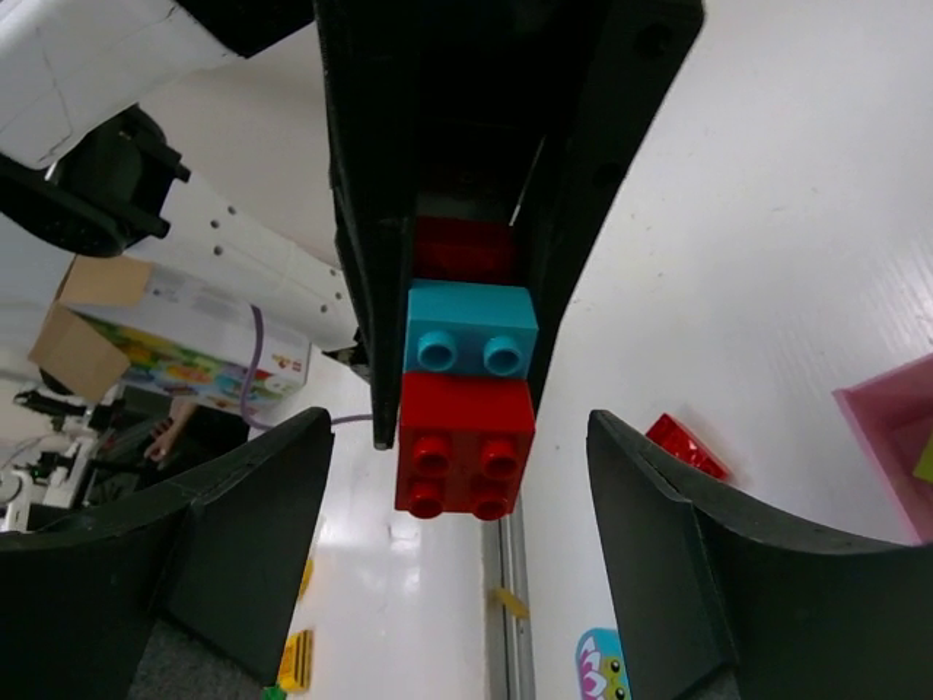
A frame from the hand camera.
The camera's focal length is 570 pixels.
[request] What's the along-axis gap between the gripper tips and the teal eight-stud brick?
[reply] 1.0 centimetres or so.
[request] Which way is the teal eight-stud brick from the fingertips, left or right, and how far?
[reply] From here, 0.3 centimetres to the right.
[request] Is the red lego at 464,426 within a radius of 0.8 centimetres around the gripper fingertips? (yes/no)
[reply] No
